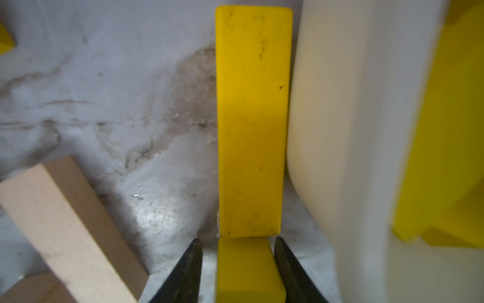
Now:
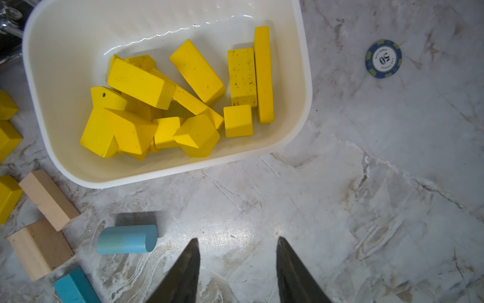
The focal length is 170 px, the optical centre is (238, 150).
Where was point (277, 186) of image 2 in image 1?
out of view
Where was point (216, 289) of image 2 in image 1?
out of view
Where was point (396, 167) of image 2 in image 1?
out of view
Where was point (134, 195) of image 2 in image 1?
hidden
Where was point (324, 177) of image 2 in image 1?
out of view
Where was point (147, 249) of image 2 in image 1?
out of view
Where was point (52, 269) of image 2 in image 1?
out of view
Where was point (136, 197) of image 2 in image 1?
hidden
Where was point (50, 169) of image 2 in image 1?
[89, 159]
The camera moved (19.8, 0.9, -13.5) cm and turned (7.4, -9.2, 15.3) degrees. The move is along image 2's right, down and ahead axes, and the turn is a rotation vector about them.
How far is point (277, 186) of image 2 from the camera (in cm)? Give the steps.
Match in image 1: out of view, so can't triangulate
Depth ≈ 21.6 cm
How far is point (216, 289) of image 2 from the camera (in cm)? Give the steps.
Match in image 1: out of view, so can't triangulate
Depth ≈ 22.9 cm
